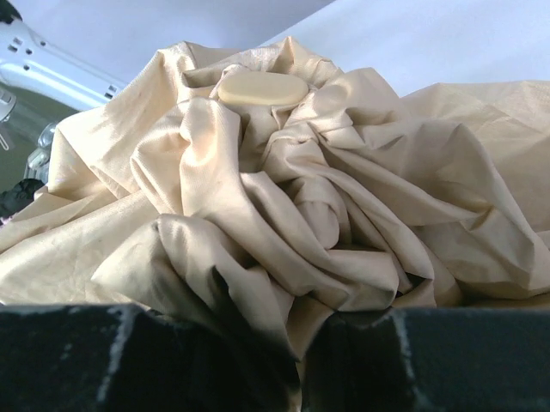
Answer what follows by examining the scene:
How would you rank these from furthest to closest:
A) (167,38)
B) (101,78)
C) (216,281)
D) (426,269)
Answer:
(167,38) → (101,78) → (426,269) → (216,281)

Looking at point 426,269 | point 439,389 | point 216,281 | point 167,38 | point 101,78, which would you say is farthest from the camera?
point 167,38

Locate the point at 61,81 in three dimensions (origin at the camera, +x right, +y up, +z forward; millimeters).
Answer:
(-257, 145, 399)

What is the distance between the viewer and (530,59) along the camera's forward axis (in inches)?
16.49

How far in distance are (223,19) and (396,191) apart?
0.667 m

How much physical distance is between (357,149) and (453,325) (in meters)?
0.074

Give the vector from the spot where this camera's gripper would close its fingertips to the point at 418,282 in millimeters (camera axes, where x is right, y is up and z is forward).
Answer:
(45, -8, -50)

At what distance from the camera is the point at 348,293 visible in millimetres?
85

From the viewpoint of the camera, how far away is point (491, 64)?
0.439 meters

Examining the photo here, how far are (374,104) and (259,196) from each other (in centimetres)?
4.8

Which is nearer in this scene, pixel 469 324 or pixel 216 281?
pixel 469 324

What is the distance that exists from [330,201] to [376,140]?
26mm

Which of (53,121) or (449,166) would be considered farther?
(53,121)

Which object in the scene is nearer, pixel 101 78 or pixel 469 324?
pixel 469 324

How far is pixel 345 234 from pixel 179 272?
0.158 ft

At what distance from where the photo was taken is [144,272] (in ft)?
0.241

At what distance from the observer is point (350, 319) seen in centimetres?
3.2

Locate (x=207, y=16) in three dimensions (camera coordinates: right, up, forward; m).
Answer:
(-0.130, 0.357, 0.640)

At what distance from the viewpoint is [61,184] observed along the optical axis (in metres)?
0.145

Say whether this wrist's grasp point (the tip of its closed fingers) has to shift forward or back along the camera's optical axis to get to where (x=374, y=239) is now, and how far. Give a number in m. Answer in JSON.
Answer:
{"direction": "back", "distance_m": 0.053}

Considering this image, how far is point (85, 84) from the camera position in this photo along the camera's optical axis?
0.407 metres

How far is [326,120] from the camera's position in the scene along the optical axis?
0.097 meters

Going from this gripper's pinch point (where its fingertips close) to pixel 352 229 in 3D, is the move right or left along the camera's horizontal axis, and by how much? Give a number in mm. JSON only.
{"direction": "right", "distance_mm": 24}

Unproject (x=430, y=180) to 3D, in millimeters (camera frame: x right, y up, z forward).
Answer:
(53, 7, 112)

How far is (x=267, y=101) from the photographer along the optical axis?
4.04 inches

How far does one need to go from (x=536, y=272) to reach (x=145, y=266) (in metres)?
0.120

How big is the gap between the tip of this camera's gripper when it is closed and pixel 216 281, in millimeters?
78
